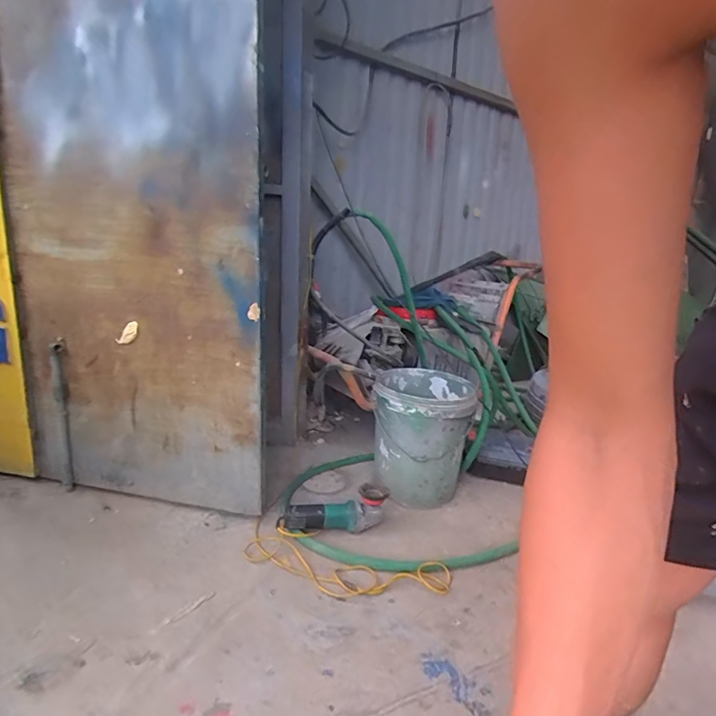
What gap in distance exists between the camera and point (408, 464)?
1348 millimetres

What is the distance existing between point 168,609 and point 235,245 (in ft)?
2.651

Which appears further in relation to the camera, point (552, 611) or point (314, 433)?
point (314, 433)

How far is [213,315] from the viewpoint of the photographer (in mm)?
1178

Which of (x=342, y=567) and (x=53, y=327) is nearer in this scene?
(x=342, y=567)

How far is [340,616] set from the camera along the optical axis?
98.0 centimetres

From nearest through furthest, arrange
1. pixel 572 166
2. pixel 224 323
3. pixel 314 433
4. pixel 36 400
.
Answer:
pixel 572 166 → pixel 224 323 → pixel 36 400 → pixel 314 433

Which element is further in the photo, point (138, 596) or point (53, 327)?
point (53, 327)

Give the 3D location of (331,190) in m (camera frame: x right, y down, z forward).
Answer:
(-0.105, -0.662, 1.861)

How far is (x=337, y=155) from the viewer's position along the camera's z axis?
185.1 centimetres

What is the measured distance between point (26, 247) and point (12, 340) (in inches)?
10.84

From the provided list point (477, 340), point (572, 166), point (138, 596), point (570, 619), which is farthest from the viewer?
point (477, 340)

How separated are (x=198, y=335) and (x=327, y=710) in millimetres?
839

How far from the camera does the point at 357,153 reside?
77.48 inches

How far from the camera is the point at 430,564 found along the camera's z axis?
1.139 metres

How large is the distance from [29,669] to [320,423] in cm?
119.0

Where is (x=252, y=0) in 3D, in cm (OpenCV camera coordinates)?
(-22.8, -77.0, 101.3)

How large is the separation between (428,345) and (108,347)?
3.504 feet

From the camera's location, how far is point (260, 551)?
1.143 metres

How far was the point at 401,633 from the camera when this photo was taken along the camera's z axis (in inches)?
37.39

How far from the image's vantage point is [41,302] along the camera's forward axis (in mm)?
1275

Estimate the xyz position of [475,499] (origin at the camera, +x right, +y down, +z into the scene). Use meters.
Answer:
(0.363, 0.438, 1.457)

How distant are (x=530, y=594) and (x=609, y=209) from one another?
8.42 inches
